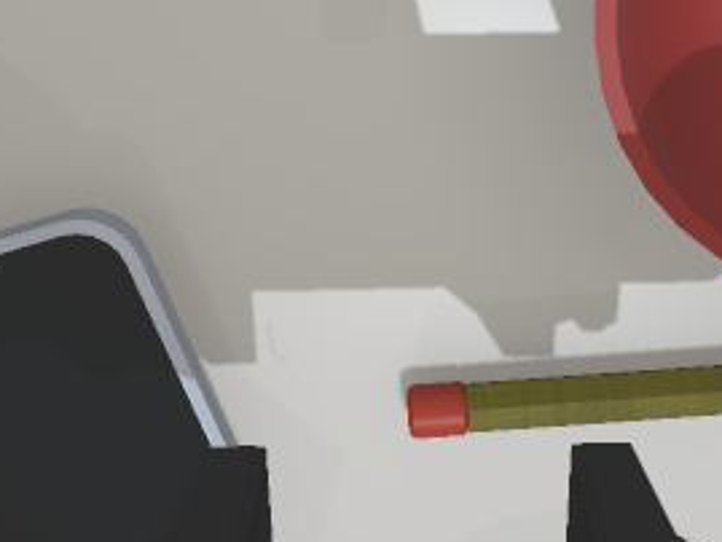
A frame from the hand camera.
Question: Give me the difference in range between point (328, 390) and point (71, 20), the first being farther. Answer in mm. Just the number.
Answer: 32

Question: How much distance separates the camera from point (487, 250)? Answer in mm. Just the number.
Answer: 180

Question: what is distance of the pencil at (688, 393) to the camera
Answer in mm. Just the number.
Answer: 182

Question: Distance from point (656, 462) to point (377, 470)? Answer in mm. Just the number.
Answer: 56

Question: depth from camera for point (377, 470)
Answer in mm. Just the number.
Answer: 203

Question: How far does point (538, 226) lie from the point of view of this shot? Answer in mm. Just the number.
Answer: 177

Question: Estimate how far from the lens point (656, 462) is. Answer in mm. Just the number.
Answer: 200

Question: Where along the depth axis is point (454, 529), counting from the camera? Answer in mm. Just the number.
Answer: 209

